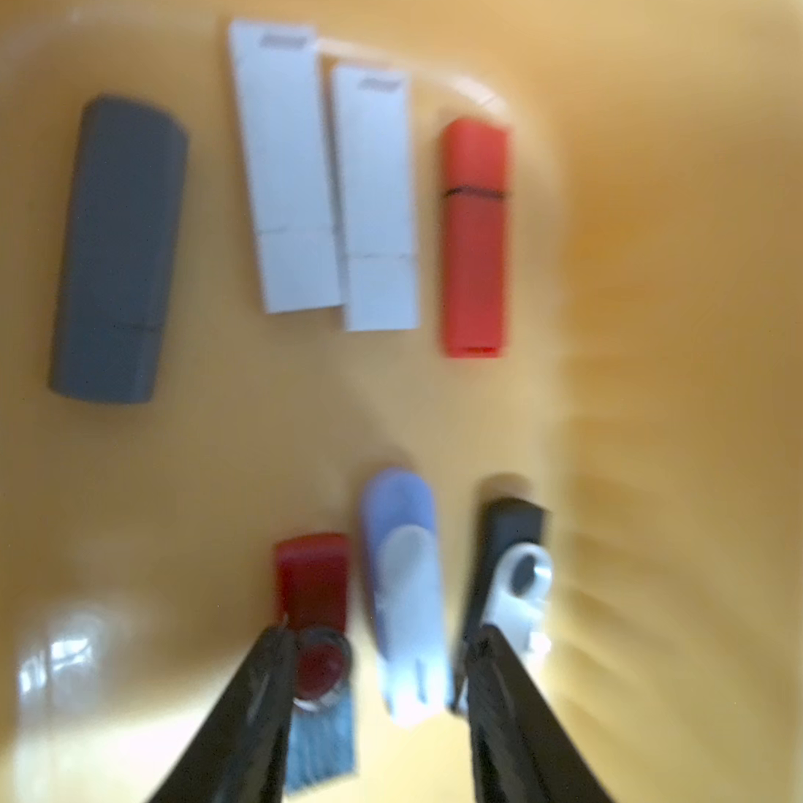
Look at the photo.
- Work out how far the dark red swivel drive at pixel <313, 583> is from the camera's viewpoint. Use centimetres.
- Approximately 11.2 centimetres.
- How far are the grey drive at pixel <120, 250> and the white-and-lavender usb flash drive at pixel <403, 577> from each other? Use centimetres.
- Roughly 8.7 centimetres.
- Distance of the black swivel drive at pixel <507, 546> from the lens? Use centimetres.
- Close to 12.7 centimetres.
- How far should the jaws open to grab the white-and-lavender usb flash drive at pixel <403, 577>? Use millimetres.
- Around 17 millimetres, I'd say.
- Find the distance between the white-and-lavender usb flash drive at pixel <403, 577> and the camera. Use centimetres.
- The camera is 11.2 centimetres from the white-and-lavender usb flash drive at pixel <403, 577>.
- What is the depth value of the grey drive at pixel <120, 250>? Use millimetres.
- Estimated at 93 millimetres.
